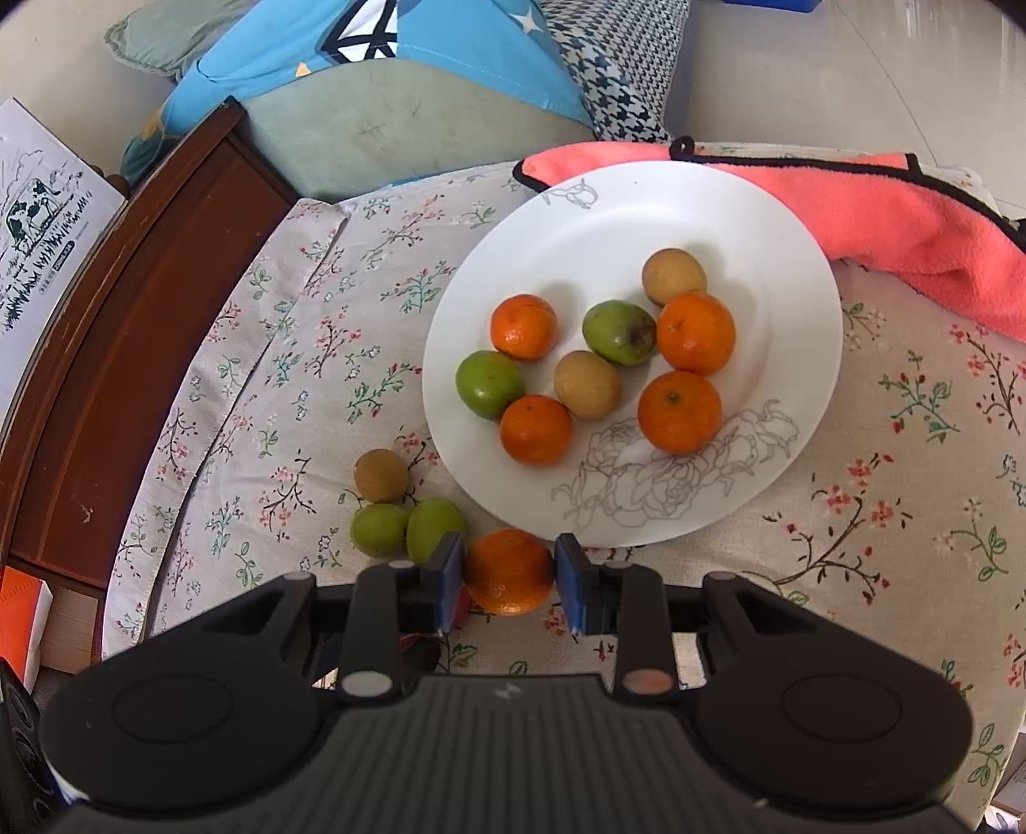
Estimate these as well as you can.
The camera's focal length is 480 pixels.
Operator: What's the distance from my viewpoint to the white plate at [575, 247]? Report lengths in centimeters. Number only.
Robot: 24.6
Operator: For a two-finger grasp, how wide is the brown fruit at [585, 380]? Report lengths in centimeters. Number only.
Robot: 3.0
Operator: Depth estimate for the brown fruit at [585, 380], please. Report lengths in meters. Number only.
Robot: 0.189
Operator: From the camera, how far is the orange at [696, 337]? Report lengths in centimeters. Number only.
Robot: 16.9
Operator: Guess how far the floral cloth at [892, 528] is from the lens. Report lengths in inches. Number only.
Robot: 5.4
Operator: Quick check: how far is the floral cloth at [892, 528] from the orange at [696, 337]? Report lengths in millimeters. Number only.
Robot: 111
